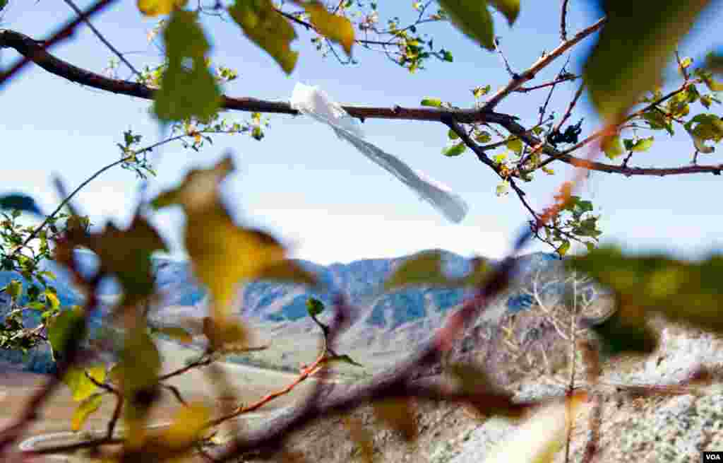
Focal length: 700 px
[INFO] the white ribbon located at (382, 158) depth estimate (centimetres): 58.5
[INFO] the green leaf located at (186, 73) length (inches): 1.8
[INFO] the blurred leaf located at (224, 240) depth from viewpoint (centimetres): 24.0
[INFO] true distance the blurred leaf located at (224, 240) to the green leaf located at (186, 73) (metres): 0.092
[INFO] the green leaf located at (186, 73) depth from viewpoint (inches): 11.5
